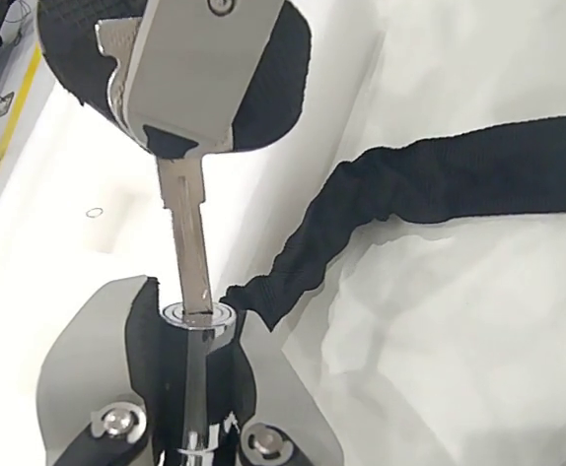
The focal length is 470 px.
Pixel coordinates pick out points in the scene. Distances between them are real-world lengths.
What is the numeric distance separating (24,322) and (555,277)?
260mm

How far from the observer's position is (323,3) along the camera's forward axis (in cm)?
25.0

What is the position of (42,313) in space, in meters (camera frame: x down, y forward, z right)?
(0.044, 0.250, -0.137)

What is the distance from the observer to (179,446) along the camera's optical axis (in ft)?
0.350

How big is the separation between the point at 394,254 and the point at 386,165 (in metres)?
0.039

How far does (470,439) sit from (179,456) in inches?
4.35

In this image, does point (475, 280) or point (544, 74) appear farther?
point (544, 74)

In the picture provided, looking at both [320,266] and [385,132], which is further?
[385,132]

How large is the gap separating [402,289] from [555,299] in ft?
0.173

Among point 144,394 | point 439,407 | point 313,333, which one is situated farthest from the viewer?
point 313,333

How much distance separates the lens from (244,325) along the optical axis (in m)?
0.117

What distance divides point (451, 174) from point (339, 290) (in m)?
0.063

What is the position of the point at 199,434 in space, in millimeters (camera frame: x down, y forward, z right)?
(45, 100, -18)

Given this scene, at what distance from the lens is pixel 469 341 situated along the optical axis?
0.601 ft

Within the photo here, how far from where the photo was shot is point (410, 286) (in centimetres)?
20.4

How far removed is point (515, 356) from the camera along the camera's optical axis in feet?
0.572

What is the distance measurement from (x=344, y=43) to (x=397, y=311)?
0.445 feet

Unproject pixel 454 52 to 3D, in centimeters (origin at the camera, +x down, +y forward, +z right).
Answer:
(-8.4, 25.7, 8.0)

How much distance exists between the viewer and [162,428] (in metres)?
0.104

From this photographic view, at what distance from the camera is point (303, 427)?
0.300 ft

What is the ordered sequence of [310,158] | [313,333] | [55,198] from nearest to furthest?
[313,333]
[310,158]
[55,198]

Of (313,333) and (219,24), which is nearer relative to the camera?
(219,24)

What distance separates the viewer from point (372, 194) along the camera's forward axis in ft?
0.720
